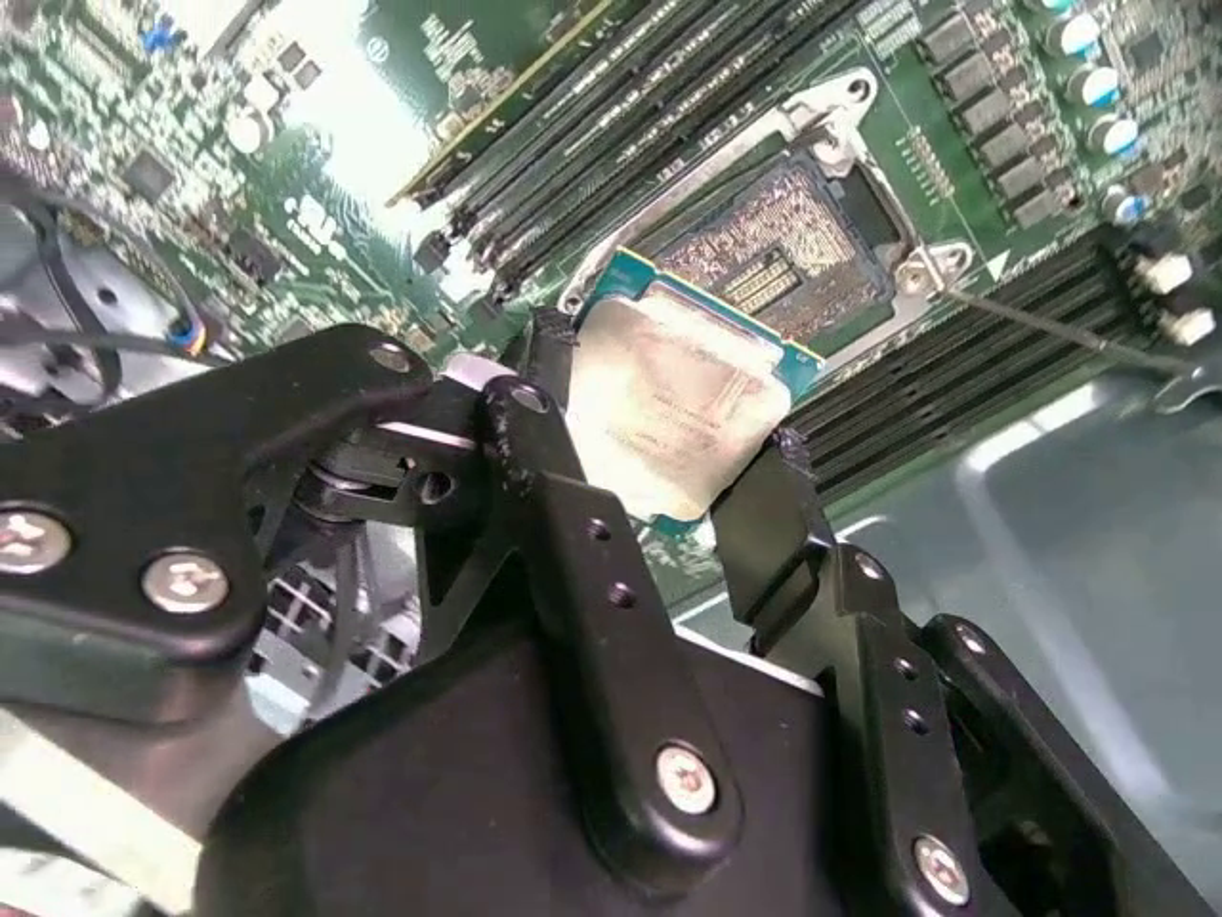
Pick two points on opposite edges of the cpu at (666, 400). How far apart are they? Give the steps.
Actual span ≈ 4.1 cm
Edge pixels: (574, 348), (755, 451)
Span in pixels = √((755 - 574)² + (451 - 348)²) = 208 px
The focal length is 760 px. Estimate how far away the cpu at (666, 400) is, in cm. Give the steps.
Distance from the camera = focal length · actual span / span in pixels = 760 · 4.1 / 208 = 15.0 cm
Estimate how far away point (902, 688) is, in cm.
9.0
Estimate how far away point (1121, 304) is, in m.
0.214
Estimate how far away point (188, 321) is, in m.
0.218
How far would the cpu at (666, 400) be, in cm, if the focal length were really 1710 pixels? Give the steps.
Distance from the camera = focal length · actual span / span in pixels = 1710 · 4.1 / 208 = 33.7 cm
